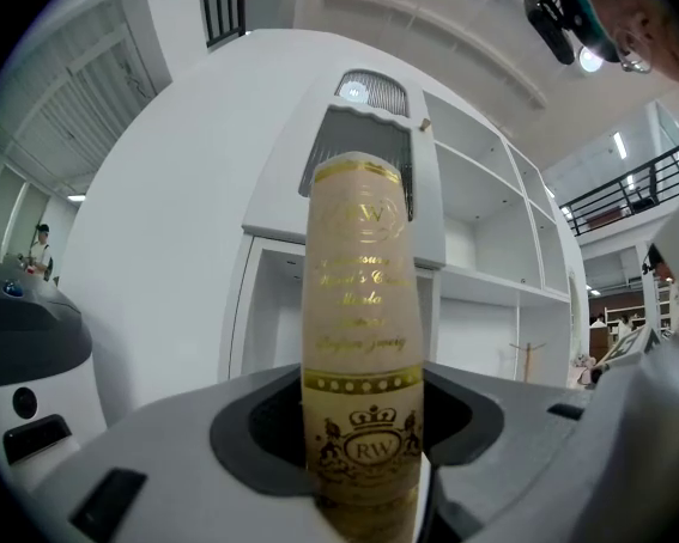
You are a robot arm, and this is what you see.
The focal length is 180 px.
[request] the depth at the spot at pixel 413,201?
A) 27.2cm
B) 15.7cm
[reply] A)
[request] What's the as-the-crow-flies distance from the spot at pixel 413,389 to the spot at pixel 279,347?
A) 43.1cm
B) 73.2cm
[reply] A)
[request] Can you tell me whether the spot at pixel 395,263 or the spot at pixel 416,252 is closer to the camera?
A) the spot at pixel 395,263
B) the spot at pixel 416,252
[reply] A)
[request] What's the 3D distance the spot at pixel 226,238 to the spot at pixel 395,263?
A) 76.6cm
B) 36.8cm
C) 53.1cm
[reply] C)
